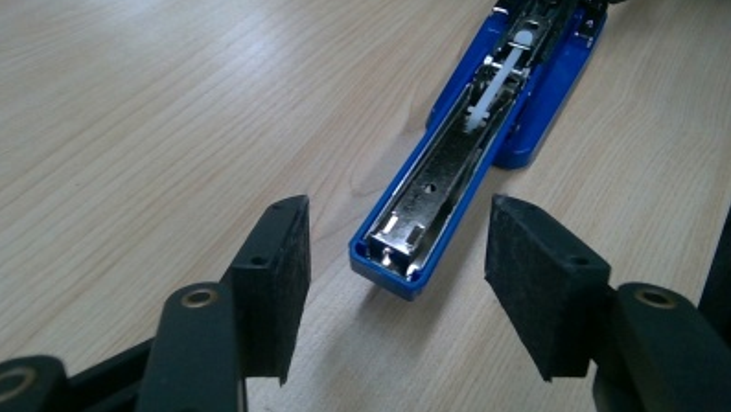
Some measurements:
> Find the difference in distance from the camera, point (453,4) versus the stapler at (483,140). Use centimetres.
10.0 cm
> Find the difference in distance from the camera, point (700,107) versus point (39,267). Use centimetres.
3.8 cm
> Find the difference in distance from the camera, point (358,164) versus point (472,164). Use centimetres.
4.3 cm
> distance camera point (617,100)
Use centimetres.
19.8 cm
